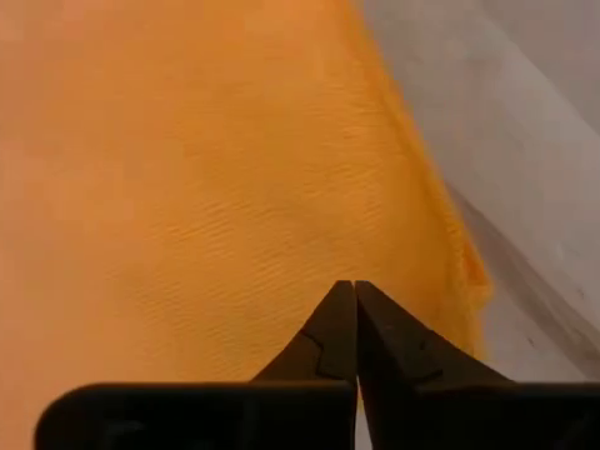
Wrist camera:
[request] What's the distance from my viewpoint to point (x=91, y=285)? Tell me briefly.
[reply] Point (x=91, y=285) is at a depth of 14.4 centimeters.
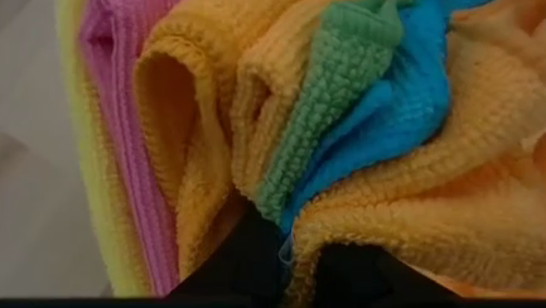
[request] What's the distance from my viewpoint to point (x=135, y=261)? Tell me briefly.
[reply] Point (x=135, y=261) is at a depth of 11.3 centimeters.
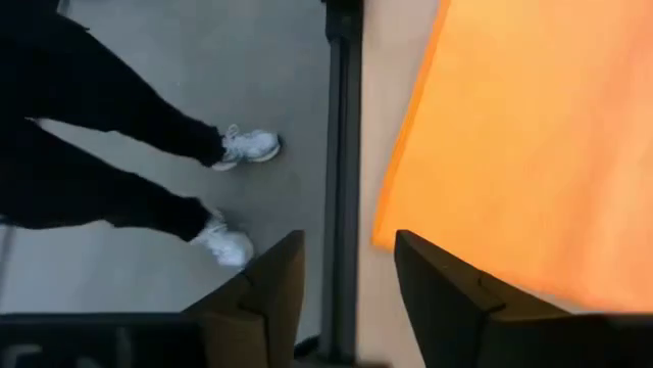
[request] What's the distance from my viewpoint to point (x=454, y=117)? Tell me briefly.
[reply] Point (x=454, y=117) is at a depth of 17.7 centimeters.
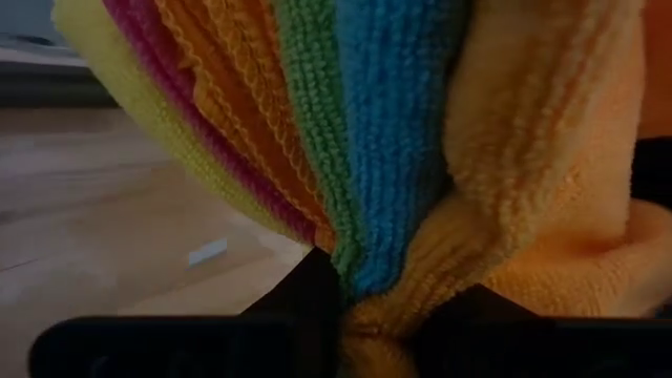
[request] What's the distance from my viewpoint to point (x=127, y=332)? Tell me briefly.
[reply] Point (x=127, y=332) is at a depth of 3.4 centimeters.
